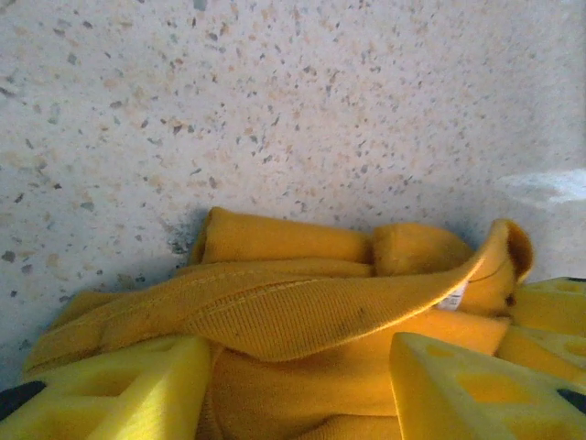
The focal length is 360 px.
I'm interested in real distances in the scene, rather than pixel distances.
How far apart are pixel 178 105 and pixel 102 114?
2.0cm

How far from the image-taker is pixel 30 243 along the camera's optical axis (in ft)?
0.27

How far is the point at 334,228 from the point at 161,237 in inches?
2.25

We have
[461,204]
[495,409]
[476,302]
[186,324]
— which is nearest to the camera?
[495,409]

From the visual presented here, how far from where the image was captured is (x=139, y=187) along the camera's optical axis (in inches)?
3.77

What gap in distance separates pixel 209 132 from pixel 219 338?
59 millimetres

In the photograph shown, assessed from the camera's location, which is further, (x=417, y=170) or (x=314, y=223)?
(x=417, y=170)

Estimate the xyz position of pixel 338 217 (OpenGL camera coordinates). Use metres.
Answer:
(0.018, 0.001, -0.139)

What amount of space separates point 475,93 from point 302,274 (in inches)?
6.44

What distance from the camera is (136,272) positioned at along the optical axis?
9.6 cm

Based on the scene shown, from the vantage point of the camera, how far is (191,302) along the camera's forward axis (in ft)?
0.28

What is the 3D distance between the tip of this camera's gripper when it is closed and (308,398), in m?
0.02

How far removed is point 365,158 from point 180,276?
0.09 meters

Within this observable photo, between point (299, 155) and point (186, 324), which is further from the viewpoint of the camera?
point (299, 155)

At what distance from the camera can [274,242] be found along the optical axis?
10.9 cm

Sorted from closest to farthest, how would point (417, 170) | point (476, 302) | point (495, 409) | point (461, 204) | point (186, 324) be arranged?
point (495, 409) < point (186, 324) < point (476, 302) < point (417, 170) < point (461, 204)

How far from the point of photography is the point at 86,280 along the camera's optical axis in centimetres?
8.9

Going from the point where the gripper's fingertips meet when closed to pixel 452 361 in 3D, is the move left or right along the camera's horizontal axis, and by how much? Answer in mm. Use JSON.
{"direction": "right", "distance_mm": 31}

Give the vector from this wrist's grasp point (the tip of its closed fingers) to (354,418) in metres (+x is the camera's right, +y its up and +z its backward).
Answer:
(0.018, -0.027, -0.017)

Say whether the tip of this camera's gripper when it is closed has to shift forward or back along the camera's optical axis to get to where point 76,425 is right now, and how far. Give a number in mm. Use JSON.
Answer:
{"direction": "back", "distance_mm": 33}

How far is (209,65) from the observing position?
0.11 m

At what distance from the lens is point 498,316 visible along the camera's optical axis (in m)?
0.16

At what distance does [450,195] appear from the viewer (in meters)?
0.19

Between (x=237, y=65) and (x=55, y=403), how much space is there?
0.322 ft

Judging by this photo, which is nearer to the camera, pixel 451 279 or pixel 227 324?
pixel 227 324

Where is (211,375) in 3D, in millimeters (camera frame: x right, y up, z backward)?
(-21, -41, -93)

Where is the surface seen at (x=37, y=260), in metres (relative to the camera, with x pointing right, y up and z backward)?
(-0.060, -0.010, -0.082)
